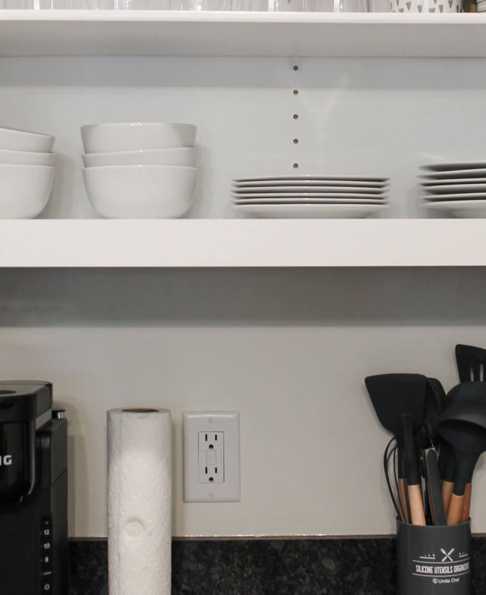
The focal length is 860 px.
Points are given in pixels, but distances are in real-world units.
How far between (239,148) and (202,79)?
0.40ft

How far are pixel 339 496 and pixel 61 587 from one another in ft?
1.40

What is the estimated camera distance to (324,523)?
4.41ft

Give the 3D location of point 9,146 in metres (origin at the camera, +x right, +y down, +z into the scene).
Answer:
(-0.30, -0.20, 1.12)

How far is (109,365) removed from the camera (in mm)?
1344

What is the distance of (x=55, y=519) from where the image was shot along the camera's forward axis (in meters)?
1.19

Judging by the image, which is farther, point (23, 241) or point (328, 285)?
point (328, 285)

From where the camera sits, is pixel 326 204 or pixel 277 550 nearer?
pixel 326 204

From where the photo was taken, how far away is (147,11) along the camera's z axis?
1111 mm

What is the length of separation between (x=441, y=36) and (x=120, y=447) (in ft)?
2.38

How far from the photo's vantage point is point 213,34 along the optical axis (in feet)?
3.82

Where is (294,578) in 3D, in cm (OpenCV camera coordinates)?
(8, 43, 132)

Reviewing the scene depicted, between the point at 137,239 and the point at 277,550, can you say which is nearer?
the point at 137,239

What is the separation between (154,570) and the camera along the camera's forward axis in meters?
1.22

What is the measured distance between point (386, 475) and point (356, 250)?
1.32 feet

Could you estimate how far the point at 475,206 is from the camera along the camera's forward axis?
43.2 inches

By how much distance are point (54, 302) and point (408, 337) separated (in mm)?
549

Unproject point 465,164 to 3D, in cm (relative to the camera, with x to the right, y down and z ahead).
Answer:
(29, -17, 109)

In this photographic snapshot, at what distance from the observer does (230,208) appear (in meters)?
1.33

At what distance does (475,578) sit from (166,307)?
2.07 ft

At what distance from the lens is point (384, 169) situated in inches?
52.0
